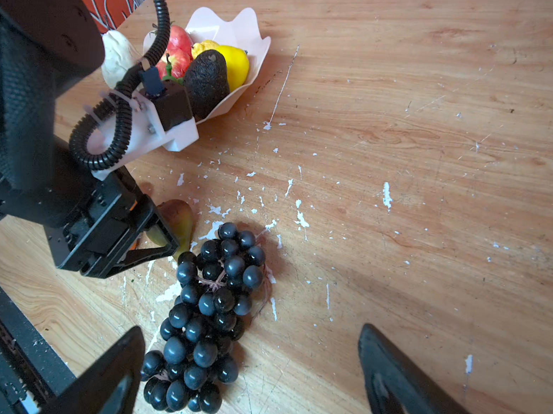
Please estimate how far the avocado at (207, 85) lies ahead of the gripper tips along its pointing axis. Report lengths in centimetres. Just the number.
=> 24.3
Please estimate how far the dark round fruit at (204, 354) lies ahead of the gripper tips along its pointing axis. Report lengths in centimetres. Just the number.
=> 5.0
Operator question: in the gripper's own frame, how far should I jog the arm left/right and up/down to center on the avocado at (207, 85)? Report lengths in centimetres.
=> 5.6 to the left / 7.7 up
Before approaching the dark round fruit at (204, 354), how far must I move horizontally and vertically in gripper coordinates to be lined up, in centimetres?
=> 3.7 to the left / 8.8 down
